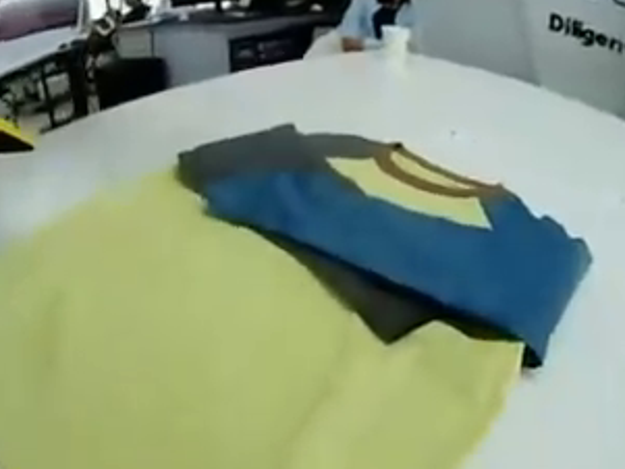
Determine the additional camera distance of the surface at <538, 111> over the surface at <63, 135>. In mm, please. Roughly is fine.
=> ~158 millimeters
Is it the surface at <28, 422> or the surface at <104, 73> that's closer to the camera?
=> the surface at <28, 422>
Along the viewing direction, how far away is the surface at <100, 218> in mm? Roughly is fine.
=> ~341 millimeters
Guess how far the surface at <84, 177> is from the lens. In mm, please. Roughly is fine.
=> ~419 millimeters
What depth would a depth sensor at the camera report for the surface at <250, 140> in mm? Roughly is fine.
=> ~444 millimeters
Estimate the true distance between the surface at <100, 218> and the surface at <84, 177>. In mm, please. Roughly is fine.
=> ~111 millimeters
